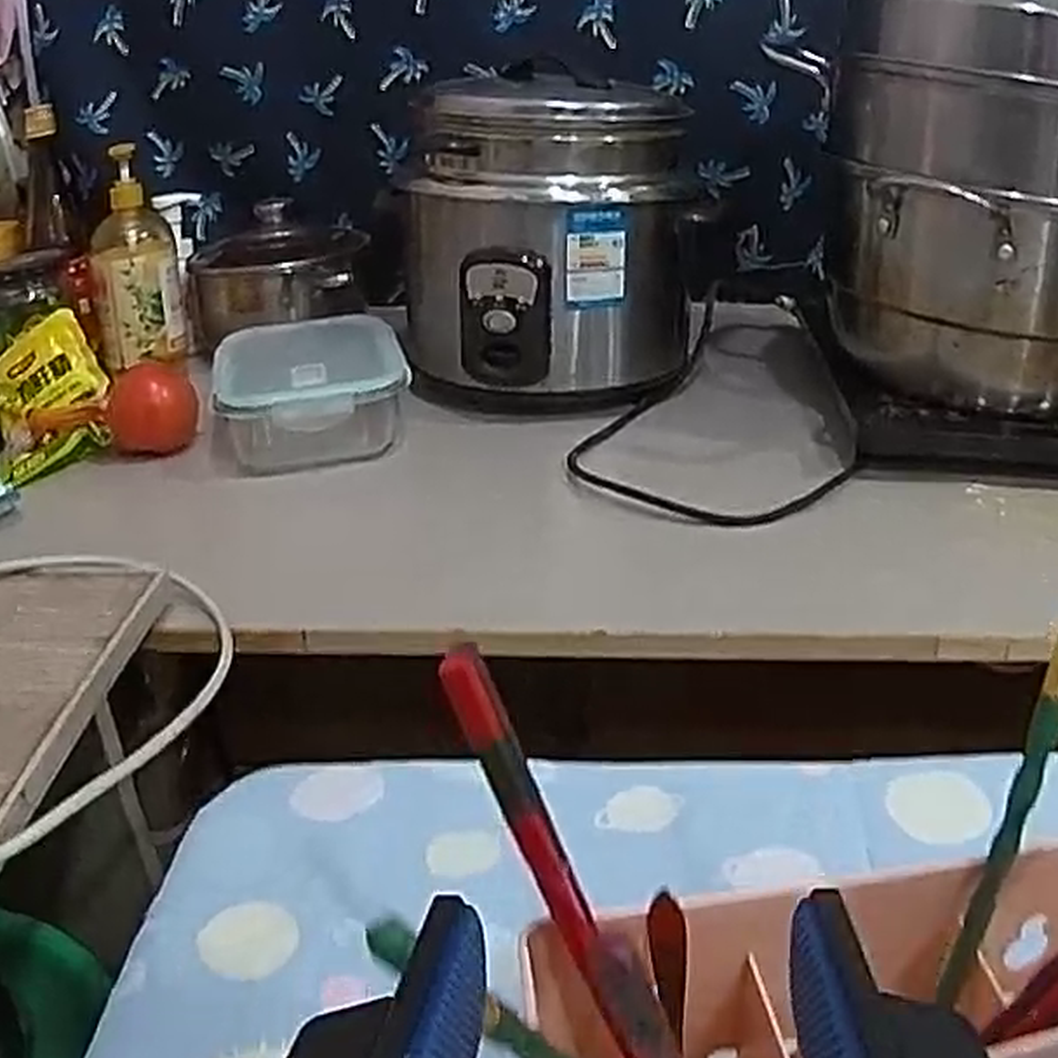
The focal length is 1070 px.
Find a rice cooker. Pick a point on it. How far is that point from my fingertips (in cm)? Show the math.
Where the fingertips would meet: pixel (631, 918), depth ≈ 13.1 cm
Rice cooker: pixel (554, 261), depth ≈ 76.4 cm
Ahead = object depth − fingertip depth = 76.4 − 13.1 = 63.3 cm
Right of the fingertips ≈ -5.9 cm
Down from the fingertips ≈ -31.7 cm
Straight-line distance = √(ahead² + right² + down²) = √(63.3² + (-5.9)² + (-31.7)²) = 71.0 cm
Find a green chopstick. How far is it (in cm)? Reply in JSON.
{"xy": [1041, 731], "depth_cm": 27.2}
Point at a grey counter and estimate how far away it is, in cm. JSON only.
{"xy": [806, 575], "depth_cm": 64.4}
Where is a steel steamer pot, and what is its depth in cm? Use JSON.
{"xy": [1006, 192], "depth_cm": 65.6}
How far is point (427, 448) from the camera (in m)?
0.799
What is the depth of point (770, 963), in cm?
28.6
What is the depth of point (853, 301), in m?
0.786
